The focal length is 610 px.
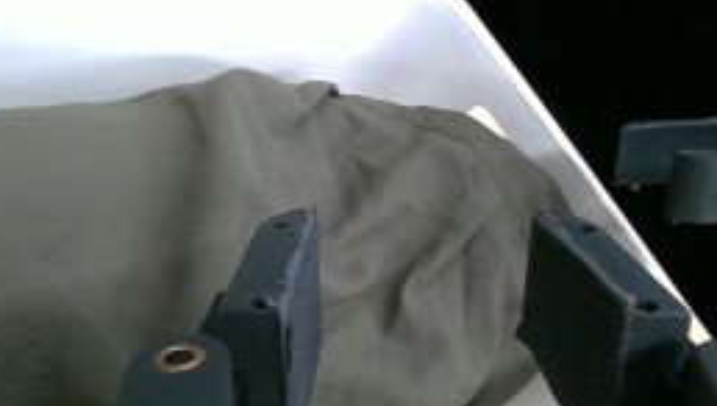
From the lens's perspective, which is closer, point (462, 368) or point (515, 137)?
point (462, 368)

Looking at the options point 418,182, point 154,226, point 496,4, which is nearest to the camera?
point 154,226

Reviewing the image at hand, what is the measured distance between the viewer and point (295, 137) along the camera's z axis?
0.795 ft

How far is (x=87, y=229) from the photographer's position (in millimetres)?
133

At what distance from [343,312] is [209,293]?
92 millimetres

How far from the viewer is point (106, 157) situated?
0.160 meters

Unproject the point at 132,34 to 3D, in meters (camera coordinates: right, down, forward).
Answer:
(-0.083, -0.062, 0.226)

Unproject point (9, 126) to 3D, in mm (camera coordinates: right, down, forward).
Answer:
(-87, -19, 152)

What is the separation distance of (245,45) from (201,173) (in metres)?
0.124

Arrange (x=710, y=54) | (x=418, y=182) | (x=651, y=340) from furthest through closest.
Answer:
(x=710, y=54) > (x=418, y=182) > (x=651, y=340)

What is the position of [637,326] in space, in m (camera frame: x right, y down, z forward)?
(0.031, 0.014, 0.067)

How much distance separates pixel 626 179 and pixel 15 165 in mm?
210

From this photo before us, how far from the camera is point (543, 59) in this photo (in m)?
1.304

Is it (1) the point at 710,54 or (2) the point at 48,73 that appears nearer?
(2) the point at 48,73

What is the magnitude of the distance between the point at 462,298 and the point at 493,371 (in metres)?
0.040

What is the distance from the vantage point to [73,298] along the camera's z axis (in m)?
0.116

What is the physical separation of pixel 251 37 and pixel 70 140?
0.124 meters

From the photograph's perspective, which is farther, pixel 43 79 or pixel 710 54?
pixel 710 54

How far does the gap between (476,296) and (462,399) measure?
0.042m

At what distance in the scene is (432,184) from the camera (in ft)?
0.821

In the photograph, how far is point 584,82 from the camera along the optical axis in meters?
1.250

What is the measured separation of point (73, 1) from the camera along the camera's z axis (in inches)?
7.91

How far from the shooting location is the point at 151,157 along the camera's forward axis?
17.1 cm
